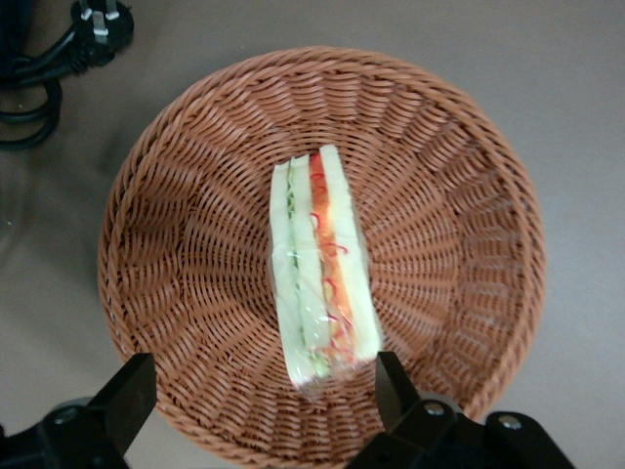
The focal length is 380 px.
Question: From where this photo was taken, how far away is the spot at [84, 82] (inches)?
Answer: about 11.1in

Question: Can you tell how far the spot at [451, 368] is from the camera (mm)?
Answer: about 280mm

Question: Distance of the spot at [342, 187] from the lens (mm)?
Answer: about 231mm

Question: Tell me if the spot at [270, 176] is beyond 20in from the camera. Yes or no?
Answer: no

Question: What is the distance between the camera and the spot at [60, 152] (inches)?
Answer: about 11.3in

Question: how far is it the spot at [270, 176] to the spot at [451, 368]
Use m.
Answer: about 0.195m

